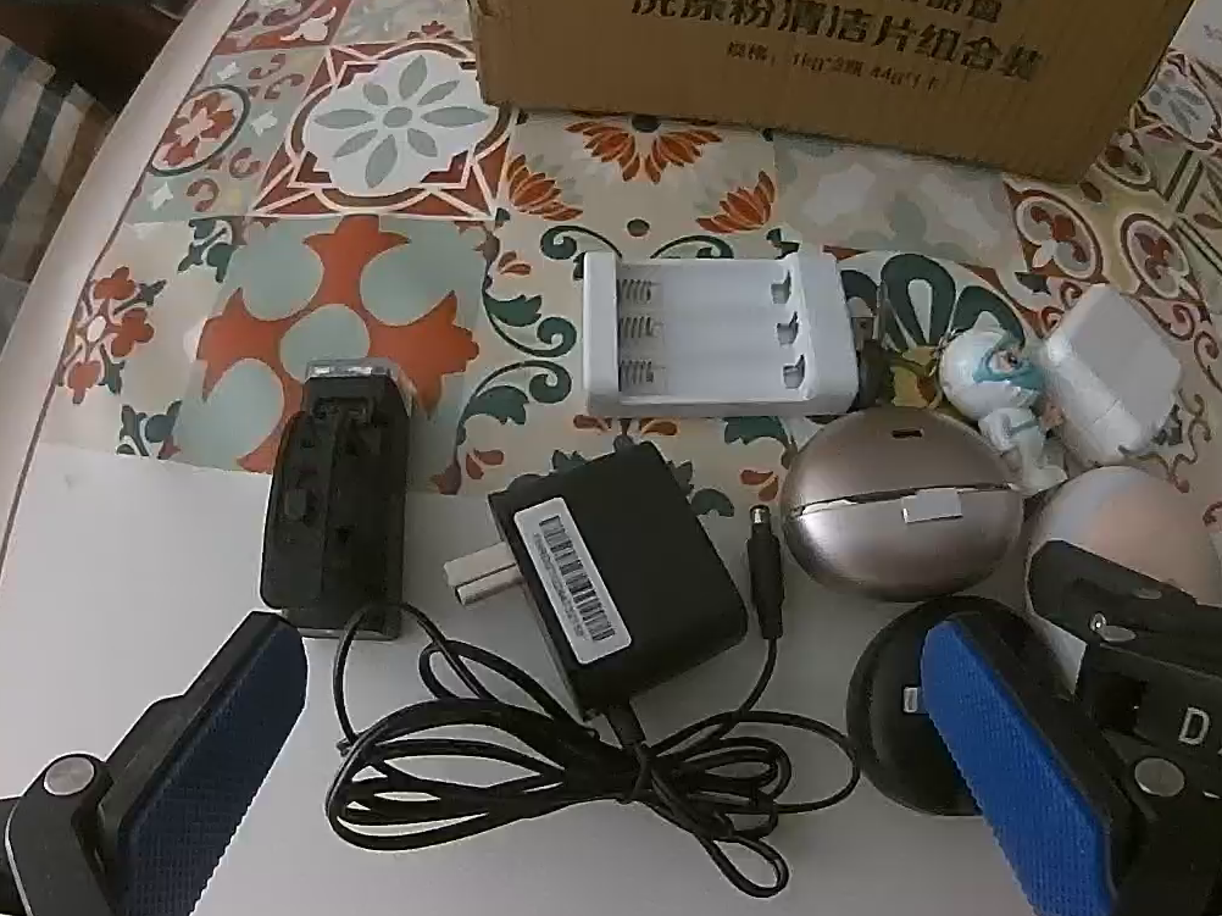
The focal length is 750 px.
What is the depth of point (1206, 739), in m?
0.085
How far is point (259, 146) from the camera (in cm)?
25.3
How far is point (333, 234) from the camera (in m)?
0.233
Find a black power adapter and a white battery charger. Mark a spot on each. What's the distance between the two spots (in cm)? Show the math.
Black power adapter: at (616, 571), depth ≈ 15.8 cm
White battery charger: at (712, 334), depth ≈ 21.2 cm
Gap in the image plane ≈ 6.2 cm
Depth gap = 21.2 - 15.8 = 5.4 cm
Straight-line distance = √(gap in the image plane² + depth gap²) = √(6.2² + 5.4²) = 8.2 cm
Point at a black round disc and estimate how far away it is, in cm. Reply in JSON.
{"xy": [904, 723], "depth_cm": 14.8}
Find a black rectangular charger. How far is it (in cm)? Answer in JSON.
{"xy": [334, 503], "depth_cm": 15.7}
